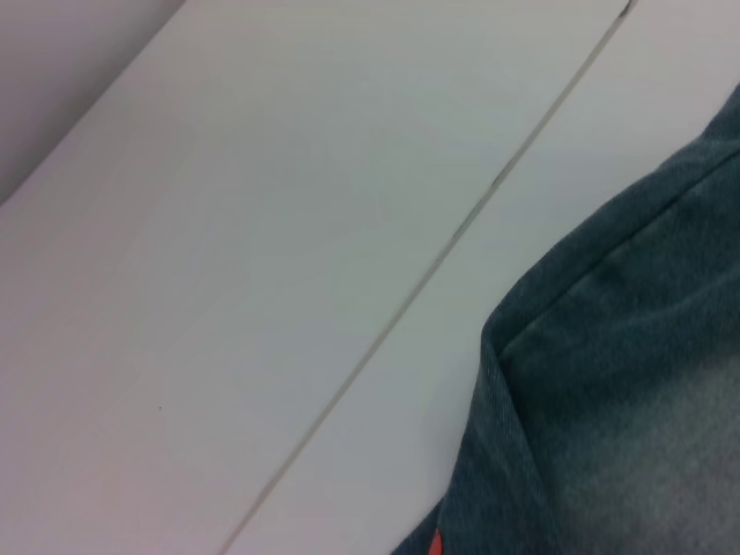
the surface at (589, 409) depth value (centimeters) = 22.6
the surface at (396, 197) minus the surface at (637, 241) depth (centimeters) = 12.1
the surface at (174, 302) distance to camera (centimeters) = 43.4
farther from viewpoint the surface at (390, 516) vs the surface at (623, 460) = surface at (390, 516)
